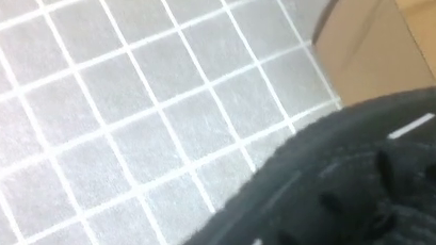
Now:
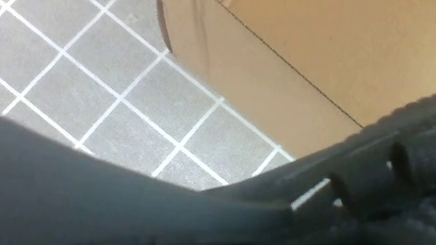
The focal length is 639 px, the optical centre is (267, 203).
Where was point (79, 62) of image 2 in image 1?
[236, 21]
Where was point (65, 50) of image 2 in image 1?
[229, 8]
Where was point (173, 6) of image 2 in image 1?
[348, 4]
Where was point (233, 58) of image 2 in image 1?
[379, 63]
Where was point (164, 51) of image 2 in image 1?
[307, 42]
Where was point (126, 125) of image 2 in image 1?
[253, 86]
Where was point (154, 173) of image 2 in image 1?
[258, 133]
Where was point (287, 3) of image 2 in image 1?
[420, 47]
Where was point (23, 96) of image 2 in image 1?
[181, 28]
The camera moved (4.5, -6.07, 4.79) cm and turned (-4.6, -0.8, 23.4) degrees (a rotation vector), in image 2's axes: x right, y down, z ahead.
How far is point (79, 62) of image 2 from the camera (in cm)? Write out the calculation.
Same point in image 1: (236, 21)
Lens distortion: small
Without the rotation = (236, 21) rotated by (4.6, 0.8, -23.4) degrees = (162, -8)
Disparity in x = 162 - 79 = 83 px
Pixels from centre = 162 - 267 = -105 px
Depth = (focal length * move right - pixels from centre * move ahead) / disparity = (639 * 4.5 - (-105) * 4.79) / 83 = (2875.5 - (-502.95)) / 83 = 3378.45 / 83 = 40.7 cm
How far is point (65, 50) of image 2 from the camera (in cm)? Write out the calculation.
Same point in image 1: (229, 8)
Lens distortion: small
Without the rotation = (229, 8) rotated by (4.6, 0.8, -23.4) degrees = (150, -17)
Disparity in x = 150 - 65 = 85 px
Pixels from centre = 150 - 267 = -117 px
Depth = (focal length * move right - pixels from centre * move ahead) / disparity = (639 * 4.5 - (-117) * 4.79) / 85 = (2875.5 - (-560.43)) / 85 = 3435.93 / 85 = 40.4 cm
